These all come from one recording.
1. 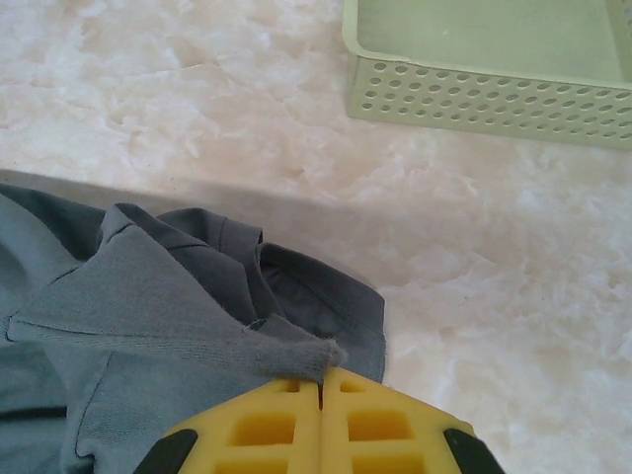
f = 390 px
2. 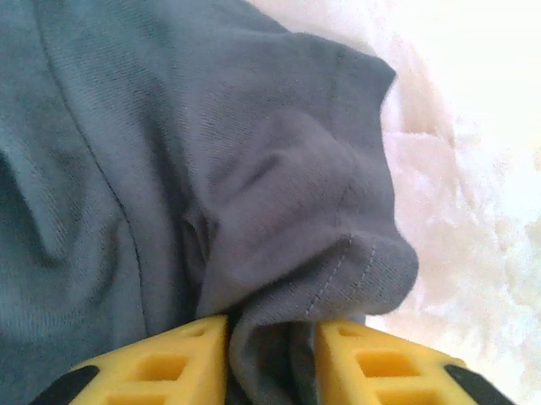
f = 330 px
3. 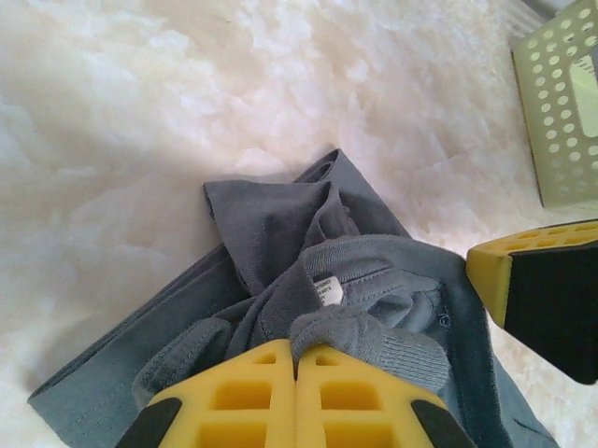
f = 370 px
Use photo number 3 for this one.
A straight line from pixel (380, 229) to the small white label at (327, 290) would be 8.7 cm long.
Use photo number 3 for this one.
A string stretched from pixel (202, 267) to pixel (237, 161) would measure 6.2 cm.
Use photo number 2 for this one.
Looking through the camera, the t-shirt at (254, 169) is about 8.7 cm away.
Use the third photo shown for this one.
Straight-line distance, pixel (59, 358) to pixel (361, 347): 11.8 cm.
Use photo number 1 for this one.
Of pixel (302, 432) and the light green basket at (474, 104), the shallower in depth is pixel (302, 432).
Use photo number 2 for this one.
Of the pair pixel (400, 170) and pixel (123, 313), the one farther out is pixel (400, 170).
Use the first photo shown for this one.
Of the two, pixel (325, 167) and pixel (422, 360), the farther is pixel (325, 167).
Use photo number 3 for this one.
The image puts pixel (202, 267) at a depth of 17.0 cm.
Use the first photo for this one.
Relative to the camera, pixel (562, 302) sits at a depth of 29.7 cm.
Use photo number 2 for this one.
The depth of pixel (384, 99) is 11.7 cm.
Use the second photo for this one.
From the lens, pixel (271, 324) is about 8.4 cm away.
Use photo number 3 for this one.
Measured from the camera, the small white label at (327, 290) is 14.8 cm away.
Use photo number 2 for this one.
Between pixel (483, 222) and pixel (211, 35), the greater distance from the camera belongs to pixel (483, 222).
